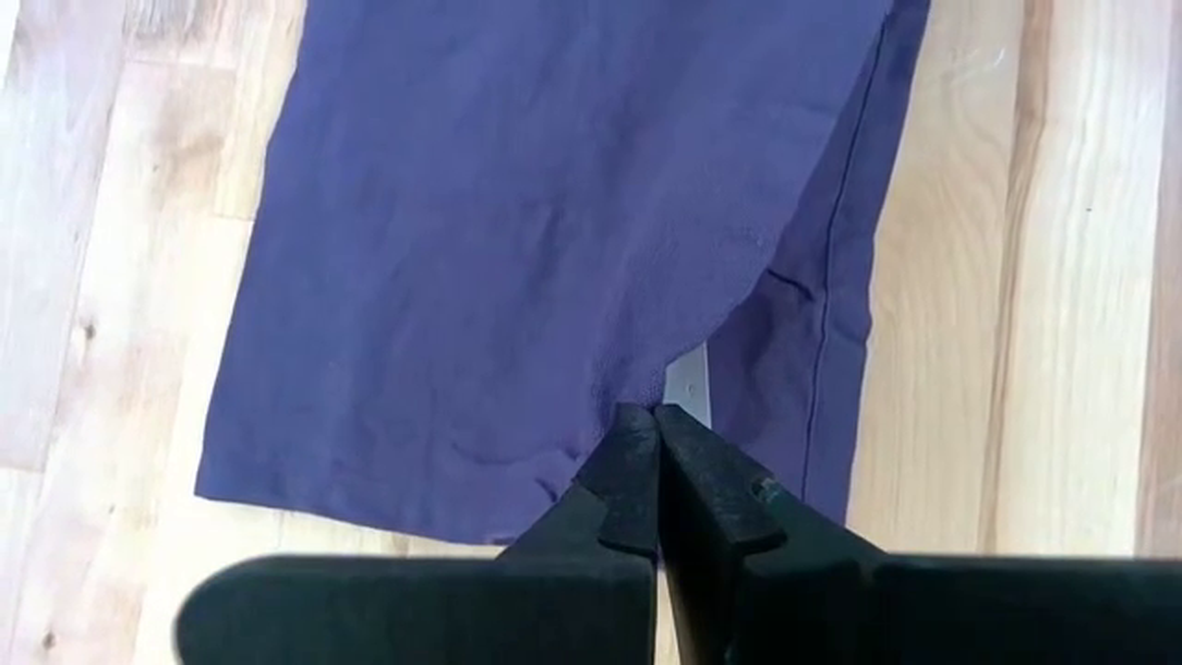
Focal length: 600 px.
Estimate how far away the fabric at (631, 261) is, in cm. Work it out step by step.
Actual size ≈ 22.0 cm
Edge pixels: (263, 201), (865, 300)
Apparent size = √((865 - 263)² + (300 - 201)²) = 610 px
Depth = focal length · actual size / apparent size = 600 · 22.0 / 610 = 21.6 cm
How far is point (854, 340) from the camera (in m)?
0.202
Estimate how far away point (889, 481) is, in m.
0.201
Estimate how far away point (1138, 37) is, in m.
0.207
